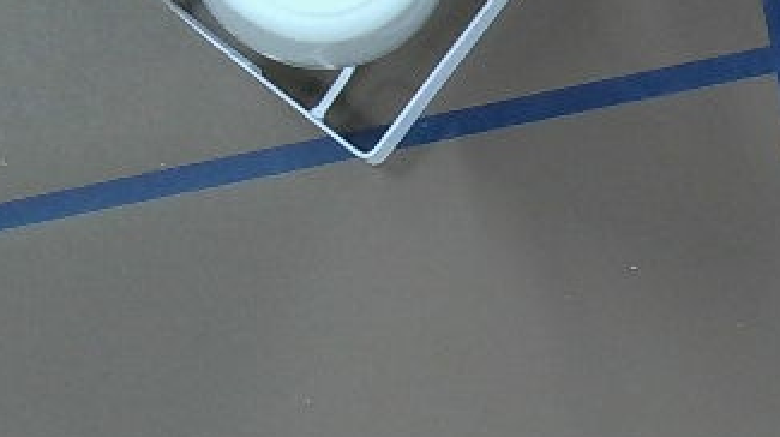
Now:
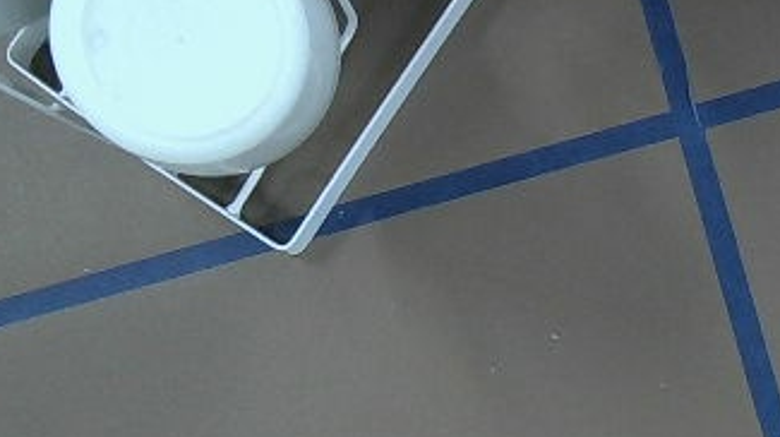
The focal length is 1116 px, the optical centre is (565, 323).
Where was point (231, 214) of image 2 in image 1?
[314, 117]
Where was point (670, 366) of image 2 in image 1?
[749, 306]
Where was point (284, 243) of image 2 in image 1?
[366, 151]
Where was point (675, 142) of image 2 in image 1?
[772, 78]
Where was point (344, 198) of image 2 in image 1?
[429, 109]
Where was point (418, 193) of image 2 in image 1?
[505, 111]
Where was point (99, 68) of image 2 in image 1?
out of view
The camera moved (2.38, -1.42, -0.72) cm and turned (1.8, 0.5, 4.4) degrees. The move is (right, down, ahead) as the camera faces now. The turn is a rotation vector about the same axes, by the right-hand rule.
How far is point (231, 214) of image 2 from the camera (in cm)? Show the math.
Same point in image 1: (314, 117)
Lens distortion: small
Corrected for the turn = (314, 117) rotated by (-1.8, -0.5, -4.4) degrees = (291, 173)
Disparity in x = 291 - 231 = 60 px
Pixels from centre = 291 - 565 = -274 px
Depth = (focal length * move right - pixels from centre * move ahead) / disparity = (1116 * 2.38 - (-274) * (-0.72)) / 60 = (2656.08 - 197.28) / 60 = 2458.8 / 60 = 41.0 cm
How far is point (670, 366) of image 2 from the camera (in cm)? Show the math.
Same point in image 1: (749, 306)
Lens distortion: small
Corrected for the turn = (749, 306) rotated by (-1.8, -0.5, -4.4) degrees = (738, 327)
Disparity in x = 738 - 670 = 68 px
Pixels from centre = 738 - 565 = 173 px
Depth = (focal length * move right - pixels from centre * move ahead) / disparity = (1116 * 2.38 - 173 * (-0.72)) / 68 = (2656.08 - (-124.56)) / 68 = 2780.64 / 68 = 40.9 cm
